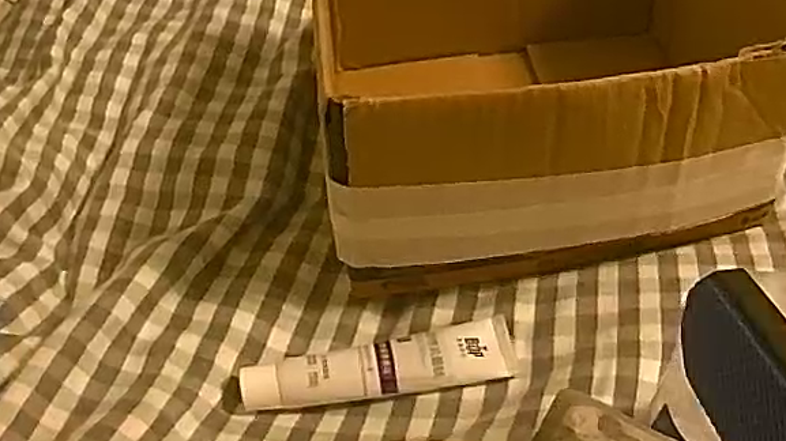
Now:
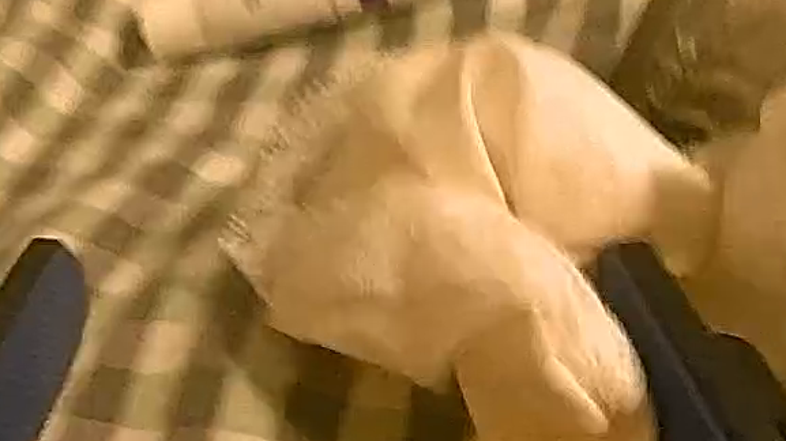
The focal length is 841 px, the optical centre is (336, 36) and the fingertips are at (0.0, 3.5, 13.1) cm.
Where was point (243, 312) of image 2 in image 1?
out of view
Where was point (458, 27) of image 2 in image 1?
[441, 413]
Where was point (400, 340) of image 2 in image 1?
out of view
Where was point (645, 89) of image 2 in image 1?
out of view
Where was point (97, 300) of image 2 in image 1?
out of view
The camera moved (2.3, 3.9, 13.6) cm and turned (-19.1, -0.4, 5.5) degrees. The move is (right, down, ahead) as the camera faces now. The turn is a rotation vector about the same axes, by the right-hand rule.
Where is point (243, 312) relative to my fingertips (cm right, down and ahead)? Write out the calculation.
Match in image 1: out of view, so can't triangulate
Depth by eye ≈ 13.6 cm
Right of the camera ≈ -1.6 cm
Down from the camera ≈ 4.7 cm
Offset = (right, down, depth) − fingertips = (-1.6, 4.7, 13.6) − (0.0, 3.5, 13.1) = (-1.6, 1.2, 0.5) cm
If I closed now, would that point be between the fingertips? maybe
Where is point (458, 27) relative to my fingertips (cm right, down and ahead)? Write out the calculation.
Match in image 1: (441, 413)
Lens distortion: too large to triangulate
Depth by eye ≈ 21.1 cm
Right of the camera = (x − centre x) × depth ÷ focal length = (458 − 336) × 21.1 ÷ 841 = 3.1 cm
Down from the camera = (y − centre y) × depth ÷ focal length = (27 − 36) × 21.1 ÷ 841 = -0.2 cm
Offset = (right, down, depth) − fingertips = (3.1, -0.2, 21.1) − (0.0, 3.5, 13.1) = (3.1, -3.7, 8.0) cm
If I closed now, would that point be between the fingertips? no
